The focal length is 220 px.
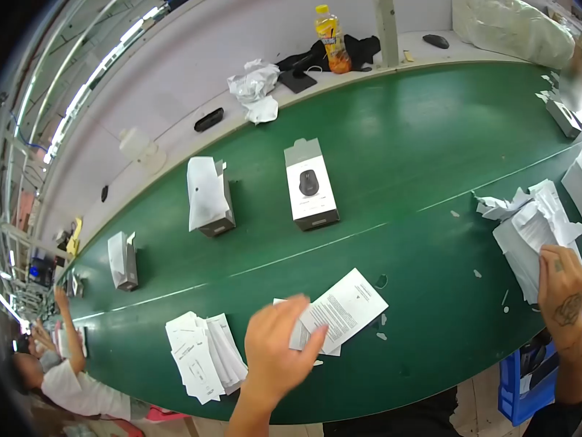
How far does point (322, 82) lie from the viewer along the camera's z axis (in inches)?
21.08

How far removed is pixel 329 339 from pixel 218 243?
304 millimetres

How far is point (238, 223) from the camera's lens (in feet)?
1.526

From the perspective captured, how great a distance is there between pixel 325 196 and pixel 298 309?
0.180m

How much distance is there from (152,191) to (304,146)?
53.5 cm

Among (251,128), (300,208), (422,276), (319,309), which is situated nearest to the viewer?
(422,276)

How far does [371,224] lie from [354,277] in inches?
3.59

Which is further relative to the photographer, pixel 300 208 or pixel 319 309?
pixel 300 208

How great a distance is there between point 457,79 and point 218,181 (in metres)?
0.696

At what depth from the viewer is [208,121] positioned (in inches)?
25.32

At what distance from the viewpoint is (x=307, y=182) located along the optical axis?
0.374 metres

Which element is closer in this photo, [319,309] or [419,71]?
[319,309]

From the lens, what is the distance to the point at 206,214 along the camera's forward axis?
1.339 feet

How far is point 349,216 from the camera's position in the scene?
14.68 inches

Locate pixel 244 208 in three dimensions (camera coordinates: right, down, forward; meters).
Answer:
(-0.100, -0.021, 0.473)

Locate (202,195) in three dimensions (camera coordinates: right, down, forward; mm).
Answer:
(-171, -45, 408)

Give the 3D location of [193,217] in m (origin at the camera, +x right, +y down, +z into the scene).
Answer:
(-0.193, -0.004, 0.413)

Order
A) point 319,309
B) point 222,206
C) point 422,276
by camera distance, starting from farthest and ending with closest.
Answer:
point 222,206
point 319,309
point 422,276

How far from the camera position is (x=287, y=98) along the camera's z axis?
0.548 metres

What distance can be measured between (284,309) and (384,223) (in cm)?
21.2

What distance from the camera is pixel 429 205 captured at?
325 mm

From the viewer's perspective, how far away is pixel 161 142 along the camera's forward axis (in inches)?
29.76

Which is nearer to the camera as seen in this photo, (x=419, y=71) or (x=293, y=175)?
(x=293, y=175)
